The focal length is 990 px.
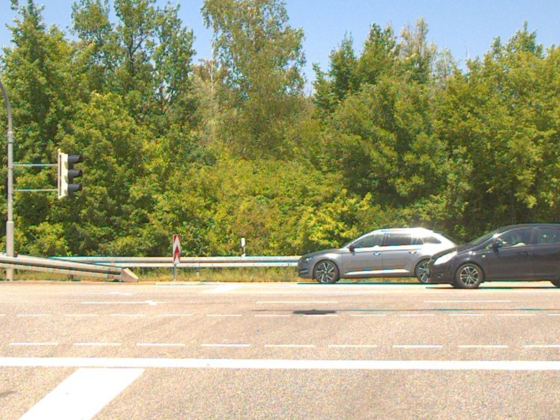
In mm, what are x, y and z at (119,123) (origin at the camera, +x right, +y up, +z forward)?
(-5657, 2910, 35019)

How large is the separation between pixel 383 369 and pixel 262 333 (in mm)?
3106

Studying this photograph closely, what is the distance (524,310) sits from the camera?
1473 centimetres

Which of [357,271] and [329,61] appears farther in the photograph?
[329,61]

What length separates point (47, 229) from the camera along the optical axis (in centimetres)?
3576

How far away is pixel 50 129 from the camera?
3795cm

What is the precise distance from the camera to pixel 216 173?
3895cm

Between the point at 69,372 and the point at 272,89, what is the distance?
34.4 meters

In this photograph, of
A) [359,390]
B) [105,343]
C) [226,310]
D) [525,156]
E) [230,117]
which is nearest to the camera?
[359,390]

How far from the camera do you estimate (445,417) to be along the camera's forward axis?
22.8 ft

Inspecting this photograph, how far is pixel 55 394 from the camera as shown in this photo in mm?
7750

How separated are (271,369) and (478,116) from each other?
84.2ft

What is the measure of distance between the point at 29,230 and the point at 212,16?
13449 millimetres

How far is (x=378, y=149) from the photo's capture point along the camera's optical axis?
33.1 metres

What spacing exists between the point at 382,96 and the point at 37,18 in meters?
13.8

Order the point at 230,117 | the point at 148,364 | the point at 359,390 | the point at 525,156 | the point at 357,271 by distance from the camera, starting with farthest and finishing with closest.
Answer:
the point at 230,117, the point at 525,156, the point at 357,271, the point at 148,364, the point at 359,390

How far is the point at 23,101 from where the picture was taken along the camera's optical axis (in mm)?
37420

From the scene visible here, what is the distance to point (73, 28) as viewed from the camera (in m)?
43.1

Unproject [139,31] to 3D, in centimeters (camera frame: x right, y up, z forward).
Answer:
(-595, 721, 4196)

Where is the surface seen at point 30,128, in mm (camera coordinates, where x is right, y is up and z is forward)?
(-9416, 2929, 37330)

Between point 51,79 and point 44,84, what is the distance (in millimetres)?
2503

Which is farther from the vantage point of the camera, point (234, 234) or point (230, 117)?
point (230, 117)

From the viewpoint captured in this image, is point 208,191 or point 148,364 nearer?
point 148,364
